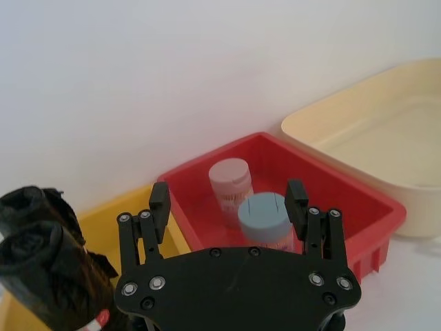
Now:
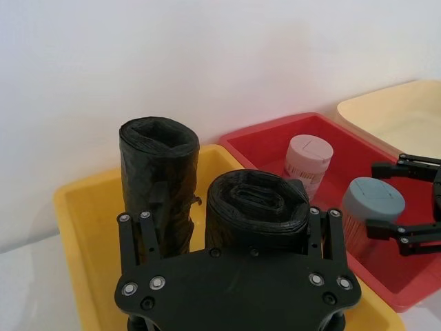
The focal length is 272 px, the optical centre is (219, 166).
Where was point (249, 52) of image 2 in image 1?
[155, 102]
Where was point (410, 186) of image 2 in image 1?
[336, 190]
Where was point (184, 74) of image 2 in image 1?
[97, 136]
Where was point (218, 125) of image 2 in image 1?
[152, 167]
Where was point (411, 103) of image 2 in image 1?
[400, 90]
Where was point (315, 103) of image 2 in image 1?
[260, 122]
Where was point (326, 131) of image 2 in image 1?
[271, 147]
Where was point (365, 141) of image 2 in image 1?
[300, 150]
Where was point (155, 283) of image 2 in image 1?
on the gripper
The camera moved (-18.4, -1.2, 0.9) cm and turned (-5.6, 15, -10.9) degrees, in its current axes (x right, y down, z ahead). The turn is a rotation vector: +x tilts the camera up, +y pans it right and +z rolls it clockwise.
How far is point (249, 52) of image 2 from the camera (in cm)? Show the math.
Match in image 1: (155, 102)
Lens distortion: small
With the camera's turn undone = (155, 102) rotated by (5.6, -15, 10.9) degrees = (88, 45)
Parallax in x = 88 − 249 = -161 px
Pixels from centre = 88 − 219 = -131 px
Depth = (focal length × move right − pixels from centre × move ahead) / parallax = (272 × (-18.4) − (-131) × 0.9) / (-161) = (-5004.8 − (-117.9)) / (-161) = -4886.9 / (-161) = 30.4 cm
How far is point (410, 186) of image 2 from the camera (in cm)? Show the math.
Match in image 1: (336, 190)
Lens distortion: small
With the camera's turn undone = (336, 190) rotated by (5.6, -15, 10.9) degrees = (255, 176)
Parallax in x = 255 − 410 = -155 px
Pixels from centre = 255 − 219 = 36 px
Depth = (focal length × move right − pixels from centre × move ahead) / parallax = (272 × (-18.4) − 36 × 0.9) / (-155) = (-5004.8 − 32.4) / (-155) = -5037.2 / (-155) = 32.5 cm
